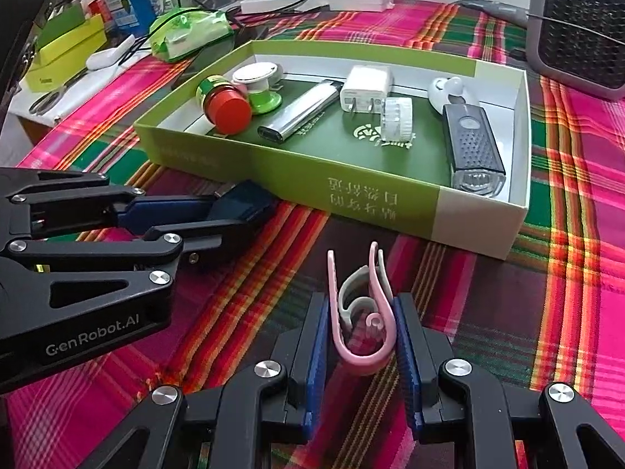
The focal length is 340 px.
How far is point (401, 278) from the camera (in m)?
0.148
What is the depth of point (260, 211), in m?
0.159
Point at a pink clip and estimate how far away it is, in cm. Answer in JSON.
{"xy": [370, 364], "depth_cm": 10.0}
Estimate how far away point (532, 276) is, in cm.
14.2
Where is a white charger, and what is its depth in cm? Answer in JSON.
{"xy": [364, 91], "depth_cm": 22.0}
